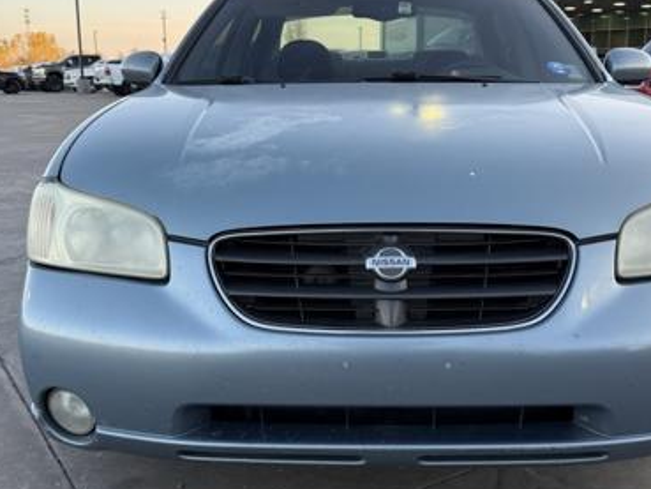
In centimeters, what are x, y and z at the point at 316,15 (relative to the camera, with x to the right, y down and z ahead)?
(-3, -93, 323)

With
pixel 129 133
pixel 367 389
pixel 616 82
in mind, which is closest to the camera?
pixel 367 389

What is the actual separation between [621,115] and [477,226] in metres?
0.79

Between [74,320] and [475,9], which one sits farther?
[475,9]

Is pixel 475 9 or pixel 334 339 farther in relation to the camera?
pixel 475 9

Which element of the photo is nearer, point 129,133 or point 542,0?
point 129,133

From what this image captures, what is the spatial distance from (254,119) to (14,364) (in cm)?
164

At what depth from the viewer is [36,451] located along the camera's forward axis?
2.47m

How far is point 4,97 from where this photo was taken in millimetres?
30393

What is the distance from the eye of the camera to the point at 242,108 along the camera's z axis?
2300mm

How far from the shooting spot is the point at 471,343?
63.2 inches

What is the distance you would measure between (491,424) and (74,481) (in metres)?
1.26

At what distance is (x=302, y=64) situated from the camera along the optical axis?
2.87 metres

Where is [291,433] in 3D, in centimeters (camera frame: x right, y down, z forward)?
(-7, 40, 169)

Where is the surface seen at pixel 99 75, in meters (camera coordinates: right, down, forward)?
(-8.96, -6.73, 31.87)

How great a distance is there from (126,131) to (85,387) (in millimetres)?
732

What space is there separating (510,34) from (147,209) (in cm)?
185

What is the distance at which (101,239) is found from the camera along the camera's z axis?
1.82 metres

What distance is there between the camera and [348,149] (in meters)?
1.87

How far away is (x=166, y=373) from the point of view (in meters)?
1.66

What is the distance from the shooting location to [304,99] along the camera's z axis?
2.37 metres

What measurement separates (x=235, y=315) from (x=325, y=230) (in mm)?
262

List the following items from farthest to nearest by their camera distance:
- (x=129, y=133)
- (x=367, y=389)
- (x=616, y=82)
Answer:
(x=616, y=82) > (x=129, y=133) > (x=367, y=389)
